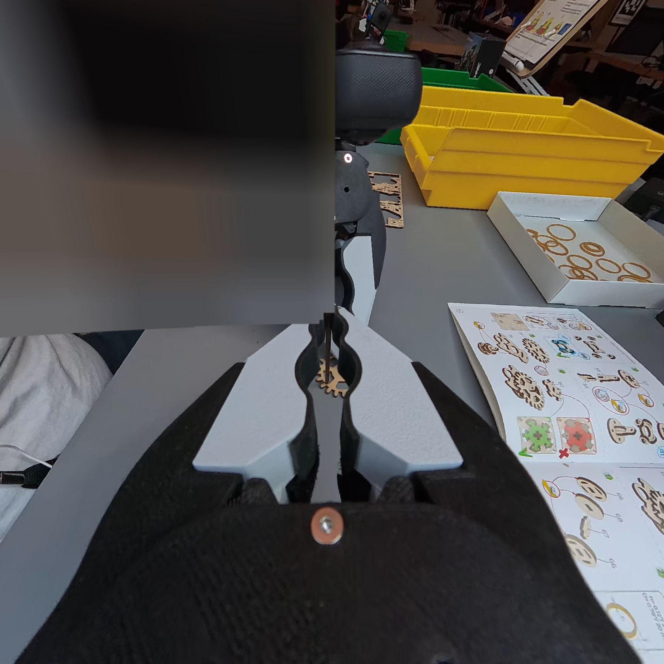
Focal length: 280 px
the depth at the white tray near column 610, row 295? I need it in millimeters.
287 mm

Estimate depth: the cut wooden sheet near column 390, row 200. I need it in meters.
0.417 m

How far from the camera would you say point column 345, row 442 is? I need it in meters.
0.078 m

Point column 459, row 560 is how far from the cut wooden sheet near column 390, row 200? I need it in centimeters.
44.3 cm

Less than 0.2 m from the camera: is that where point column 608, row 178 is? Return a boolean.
false

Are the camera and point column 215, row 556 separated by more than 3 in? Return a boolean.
false

